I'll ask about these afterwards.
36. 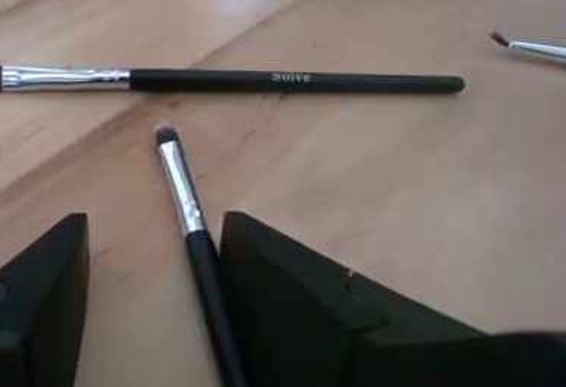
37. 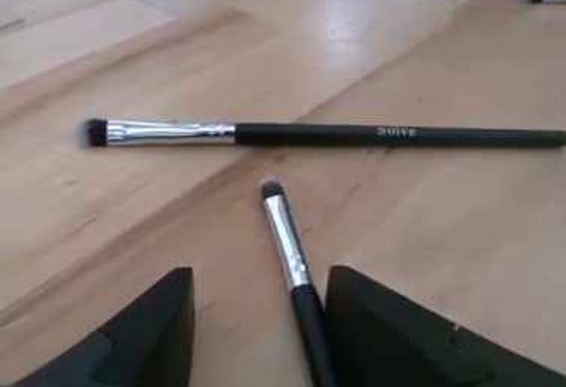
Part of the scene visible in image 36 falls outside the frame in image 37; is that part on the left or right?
right
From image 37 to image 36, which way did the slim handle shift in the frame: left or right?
left
